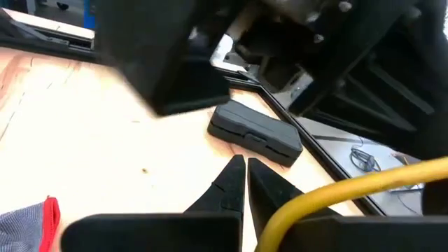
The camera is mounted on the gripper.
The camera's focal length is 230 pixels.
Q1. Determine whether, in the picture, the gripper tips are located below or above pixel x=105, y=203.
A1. above

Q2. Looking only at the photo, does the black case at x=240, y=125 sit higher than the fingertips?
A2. yes

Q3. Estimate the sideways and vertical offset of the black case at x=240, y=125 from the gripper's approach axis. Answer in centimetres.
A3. right: 1.3 centimeters; down: 6.6 centimeters

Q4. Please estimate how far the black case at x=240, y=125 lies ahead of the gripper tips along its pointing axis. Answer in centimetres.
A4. 23.6 centimeters

